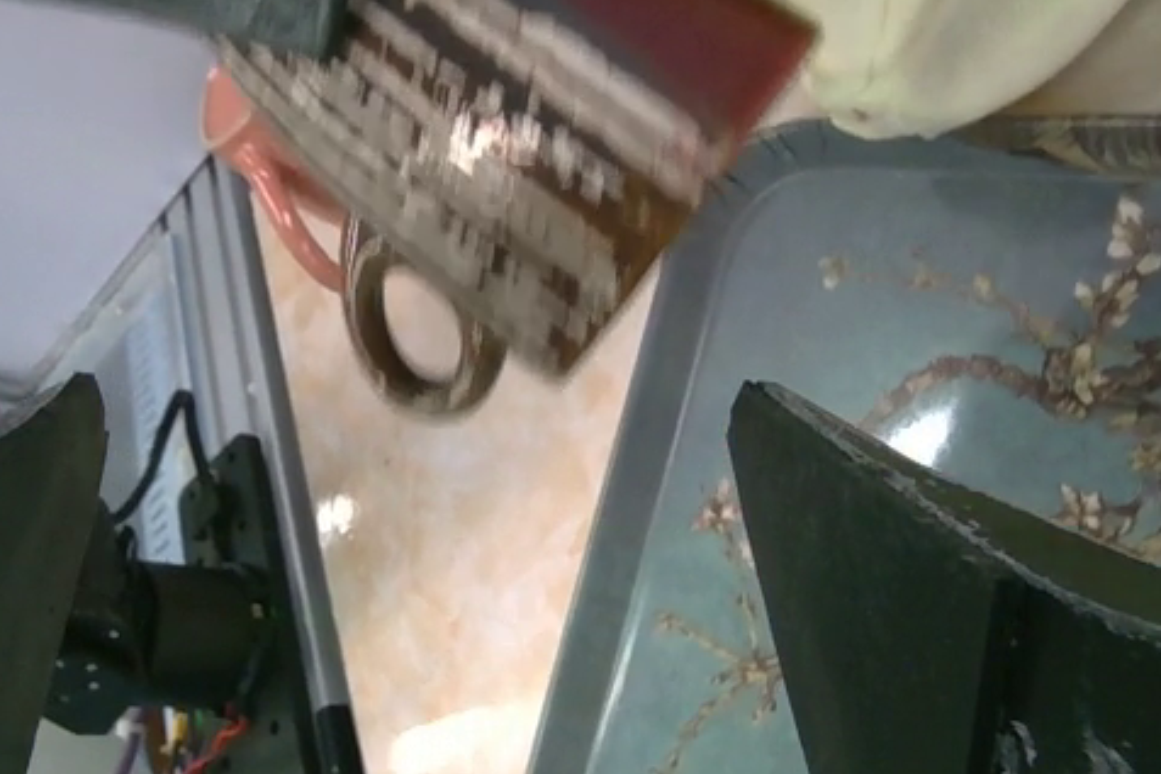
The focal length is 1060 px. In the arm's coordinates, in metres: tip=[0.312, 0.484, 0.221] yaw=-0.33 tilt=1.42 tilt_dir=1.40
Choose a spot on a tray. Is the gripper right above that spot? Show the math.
Tray: pixel (1064, 300)
Going straight down, the gripper lands at: (973, 585)
Offset right in the picture ≈ 0.041 m
Offset up in the picture ≈ 0.067 m
Picture right, in the arm's axes = (cos(yaw), sin(yaw)) = (cos(-0.33), sin(-0.33)) = (0.946, -0.324)
Picture up, in the arm's axes = (-sin(yaw), cos(yaw)) = (0.324, 0.946)
Move = offset right · picture right + offset up · picture up = 0.041 · (0.946, -0.324) + 0.067 · (0.324, 0.946) = (0.060, 0.050) m
Target = tip + move = (0.312, 0.484) + (0.060, 0.050) = (0.372, 0.534) m
Length of the move = √(0.060² + 0.050²) = 0.078 m
Lined up (within 0.02 m)? 0.078 ≥ 0.02, so no
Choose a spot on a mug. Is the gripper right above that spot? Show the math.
Mug: pixel (242, 154)
Going straight down, the gripper lands at: (973, 585)
Offset right in the picture ≈ -0.223 m
Offset up in the picture ≈ 0.194 m
Picture right, in the arm's axes = (cos(yaw), sin(yaw)) = (cos(-0.33), sin(-0.33)) = (0.946, -0.324)
Picture up, in the arm's axes = (-sin(yaw), cos(yaw)) = (0.324, 0.946)
Move = offset right · picture right + offset up · picture up = -0.223 · (0.946, -0.324) + 0.194 · (0.324, 0.946) = (-0.148, 0.256) m
Target = tip + move = (0.312, 0.484) + (-0.148, 0.256) = (0.164, 0.740) m
Length of the move = √((-0.148)² + 0.256²) = 0.296 m
Lined up (within 0.02 m)? 0.296 ≥ 0.02, so no
